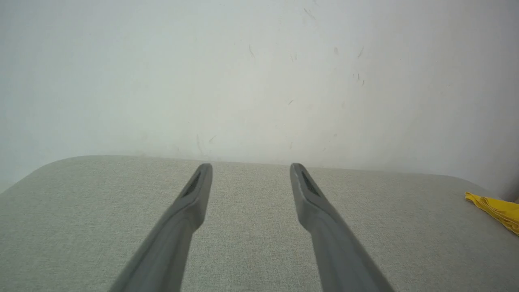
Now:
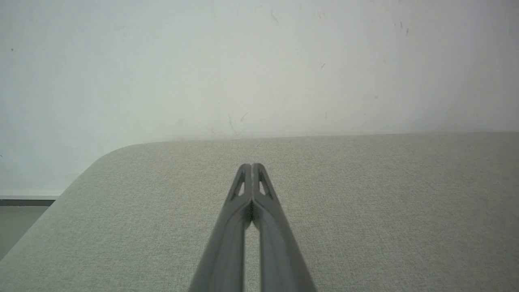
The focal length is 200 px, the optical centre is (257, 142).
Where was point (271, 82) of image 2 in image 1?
[243, 109]
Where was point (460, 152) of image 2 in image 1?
[403, 190]
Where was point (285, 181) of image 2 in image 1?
[248, 207]
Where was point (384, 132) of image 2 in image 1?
[341, 167]
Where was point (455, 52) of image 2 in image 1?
[401, 104]
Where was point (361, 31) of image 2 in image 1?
[327, 76]
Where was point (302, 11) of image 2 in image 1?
[278, 50]
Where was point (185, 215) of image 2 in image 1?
[137, 238]
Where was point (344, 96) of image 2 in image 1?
[309, 130]
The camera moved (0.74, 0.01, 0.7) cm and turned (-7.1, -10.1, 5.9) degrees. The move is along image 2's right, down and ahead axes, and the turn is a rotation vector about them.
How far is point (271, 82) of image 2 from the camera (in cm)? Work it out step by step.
Same point in image 1: (243, 109)
Lens distortion: small
Without the rotation = (243, 109) rotated by (7.1, 10.1, -5.9) degrees = (274, 83)
Disparity in x = 274 - 271 = 3 px, too small to triangulate
Depth by eye ≈ 49.9 cm
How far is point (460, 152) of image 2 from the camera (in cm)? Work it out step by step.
Same point in image 1: (403, 190)
Lens distortion: too large to triangulate
Depth by eye ≈ 35.2 cm
